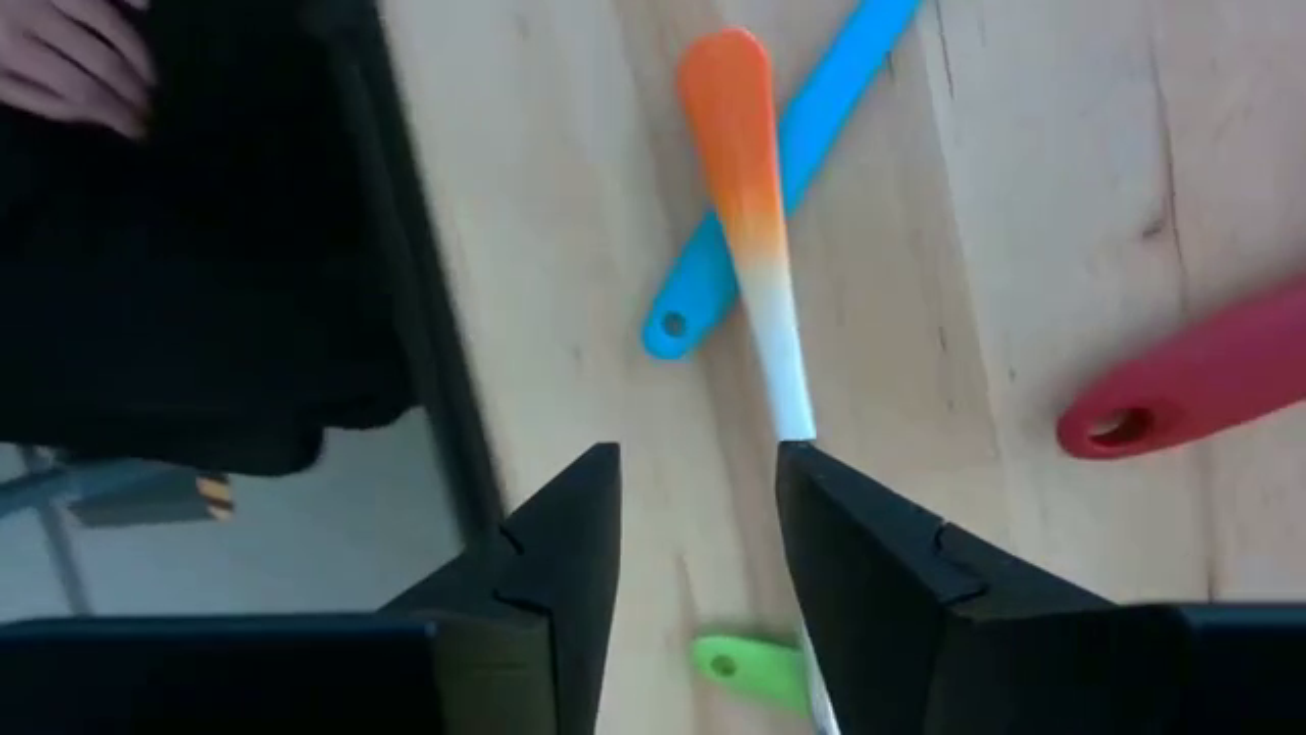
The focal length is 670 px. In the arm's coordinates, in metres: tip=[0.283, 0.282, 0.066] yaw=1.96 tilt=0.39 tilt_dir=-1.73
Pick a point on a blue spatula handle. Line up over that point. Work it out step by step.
Blue spatula handle: pixel (786, 174)
Spot straight below the gripper: (772, 399)
Error right in the picture ≈ 0.001 m
Error up in the picture ≈ 0.055 m
Picture right, in the arm's axes = (cos(yaw), sin(yaw)) = (cos(1.96), sin(1.96)) = (-0.379, 0.925)
Picture up, in the arm's axes = (-sin(yaw), cos(yaw)) = (-0.925, -0.379)
Move = error right * picture right + error up * picture up = 0.001 * (-0.379, 0.925) + 0.055 * (-0.925, -0.379) = (-0.051, -0.020) m
Target = tip + move = (0.283, 0.282) + (-0.051, -0.020) = (0.232, 0.262) m
Distance to move = sqrt((-0.051)^2 + (-0.020)^2) = 0.055 m
Lined up to begin with (within 0.02 m)? 0.055 >= 0.02, so no
